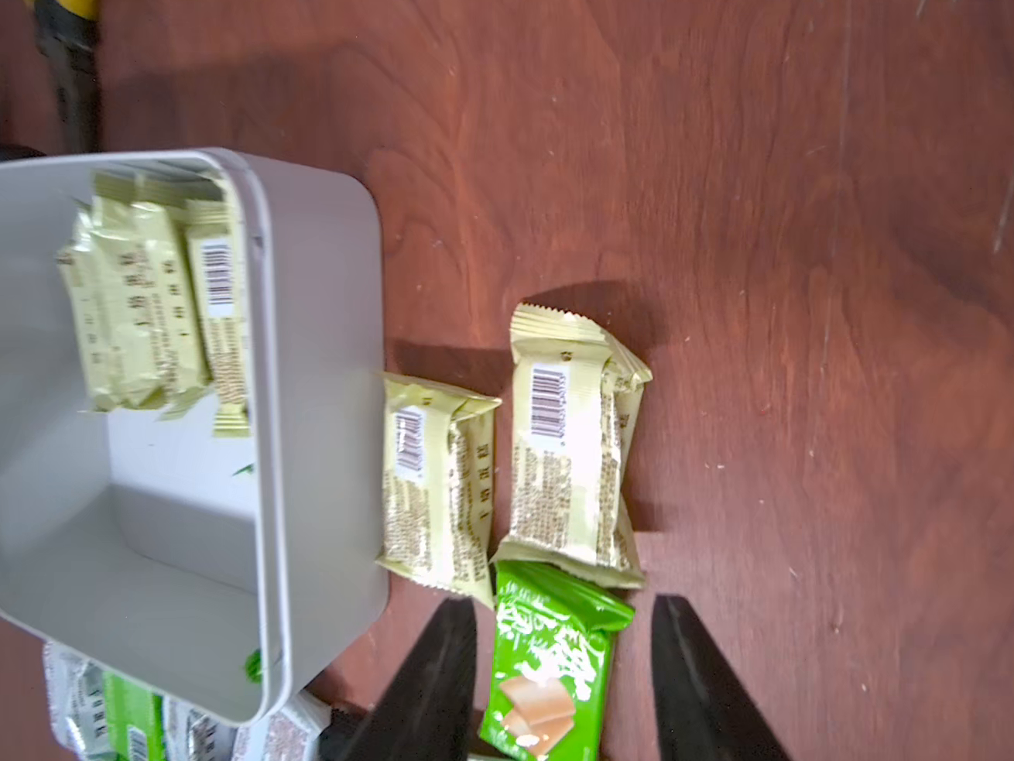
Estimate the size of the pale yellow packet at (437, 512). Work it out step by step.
True size ≈ 7.2 cm
Opposite edges: (435, 587), (443, 384)
Apparent size = √((443 − 435)² + (587 − 384)²) = 203 px
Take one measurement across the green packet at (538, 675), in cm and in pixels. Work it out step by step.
True size ≈ 4.2 cm
Opposite edges: (493, 669), (606, 686)
Apparent size = √((606 − 493)² + (686 − 669)²) = 114 px
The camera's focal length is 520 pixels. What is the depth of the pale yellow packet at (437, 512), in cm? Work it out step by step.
Distance = focal length × true size ÷ apparent size = 520 × 7.2 ÷ 203 = 18.4 cm
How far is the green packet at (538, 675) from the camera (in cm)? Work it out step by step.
Distance = focal length × true size ÷ apparent size = 520 × 4.2 ÷ 114 = 19.2 cm
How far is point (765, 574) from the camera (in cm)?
16.5
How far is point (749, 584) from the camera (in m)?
0.17
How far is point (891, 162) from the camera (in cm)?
14.0
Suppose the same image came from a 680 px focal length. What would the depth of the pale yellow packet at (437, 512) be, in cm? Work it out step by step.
Distance = focal length × true size ÷ apparent size = 680 × 7.2 ÷ 203 = 24.1 cm
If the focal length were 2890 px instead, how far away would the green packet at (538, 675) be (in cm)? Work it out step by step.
Distance = focal length × true size ÷ apparent size = 2890 × 4.2 ÷ 114 = 106.5 cm
